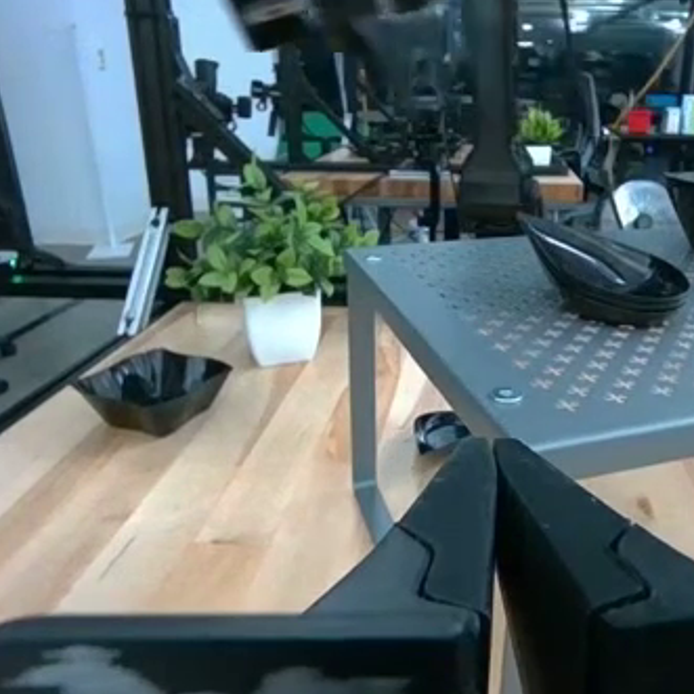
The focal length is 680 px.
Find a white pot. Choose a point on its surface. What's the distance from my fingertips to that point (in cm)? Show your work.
Where the fingertips would meet: at (508, 480), depth ≈ 10.9 cm
White pot: at (284, 319), depth ≈ 58.0 cm
Ahead = object depth − fingertip depth = 58.0 − 10.9 = 47.1 cm
Right of the fingertips ≈ -14.5 cm
Down from the fingertips ≈ -5.6 cm
Distance = √(ahead² + right² + down²) = √(47.1² + (-14.5)² + (-5.6)²) = 49.6 cm
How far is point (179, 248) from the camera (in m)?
0.751
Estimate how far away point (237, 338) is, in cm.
66.4
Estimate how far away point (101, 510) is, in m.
0.403
